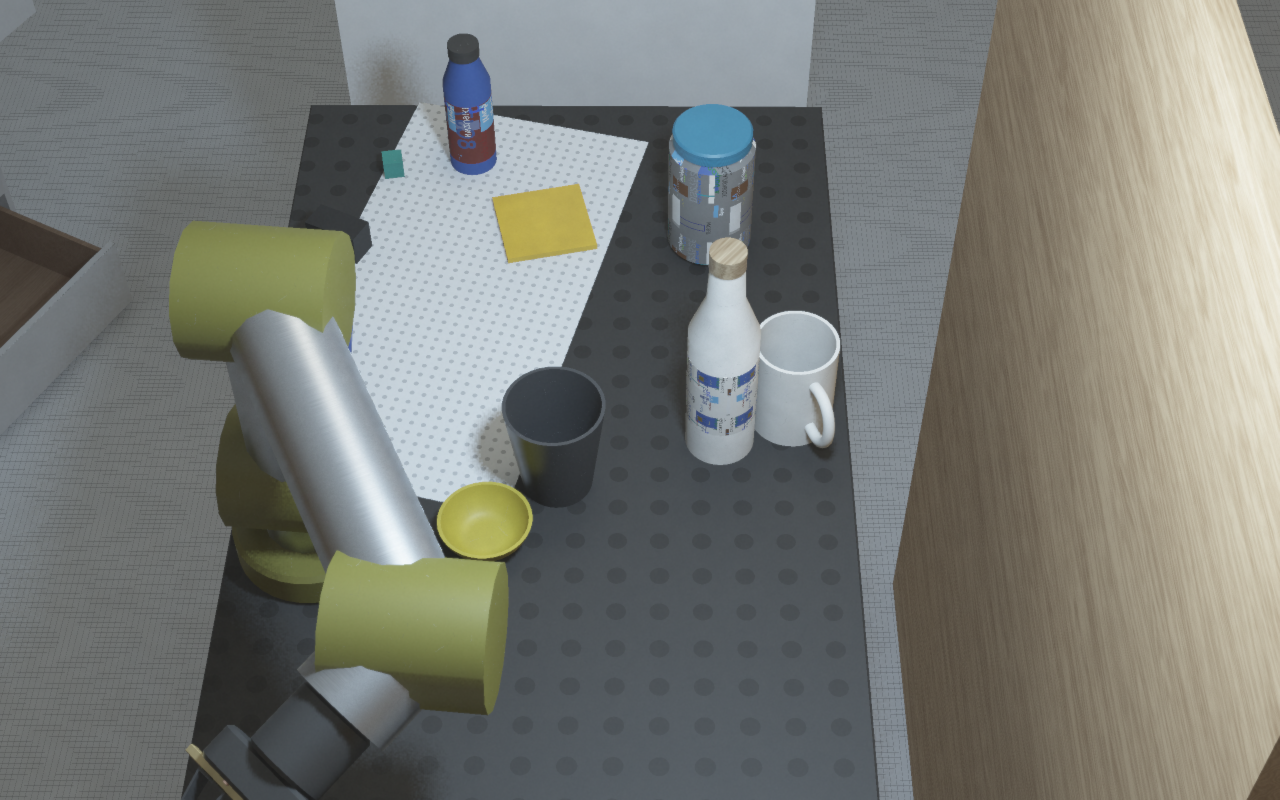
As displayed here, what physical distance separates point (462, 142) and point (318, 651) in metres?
0.750

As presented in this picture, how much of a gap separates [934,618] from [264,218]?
1409 millimetres

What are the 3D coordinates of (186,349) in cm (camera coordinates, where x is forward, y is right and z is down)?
(130.6, -32.1, -3.6)

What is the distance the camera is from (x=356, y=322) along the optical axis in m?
1.702

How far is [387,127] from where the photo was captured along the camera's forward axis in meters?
1.877

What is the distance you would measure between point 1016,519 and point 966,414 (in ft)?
0.951

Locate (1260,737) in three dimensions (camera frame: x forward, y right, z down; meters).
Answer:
(1.016, 0.342, 0.186)

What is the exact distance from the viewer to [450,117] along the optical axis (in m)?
1.782

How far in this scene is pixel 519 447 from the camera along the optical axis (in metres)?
1.503

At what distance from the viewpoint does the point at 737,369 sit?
59.10 inches

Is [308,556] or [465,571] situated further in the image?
[308,556]

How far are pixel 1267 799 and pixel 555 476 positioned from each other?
662 millimetres

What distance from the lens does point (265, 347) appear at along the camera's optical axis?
1.269m

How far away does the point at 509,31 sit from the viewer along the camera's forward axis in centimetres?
213.0

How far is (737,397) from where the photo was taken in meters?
1.529

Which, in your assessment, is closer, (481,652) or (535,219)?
(481,652)

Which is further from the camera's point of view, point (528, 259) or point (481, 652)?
point (528, 259)

